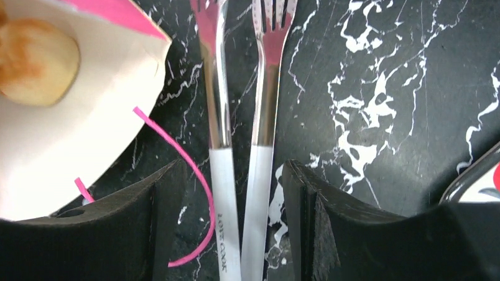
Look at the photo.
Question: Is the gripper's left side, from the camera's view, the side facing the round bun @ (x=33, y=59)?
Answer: yes

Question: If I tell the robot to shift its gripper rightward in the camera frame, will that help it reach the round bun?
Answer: no

